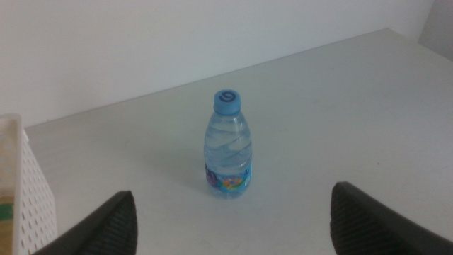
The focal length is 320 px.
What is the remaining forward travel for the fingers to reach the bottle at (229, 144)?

26.8 centimeters.

